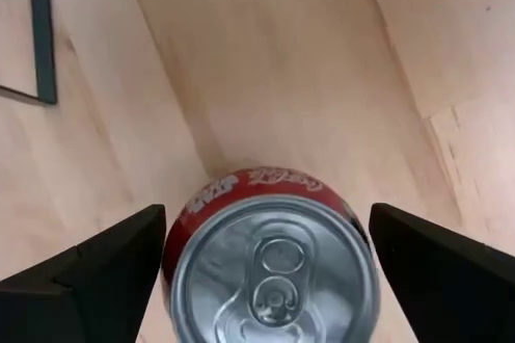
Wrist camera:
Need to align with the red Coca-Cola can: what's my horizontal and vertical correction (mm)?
left 3 mm, down 1 mm
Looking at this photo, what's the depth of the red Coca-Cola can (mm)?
84 mm
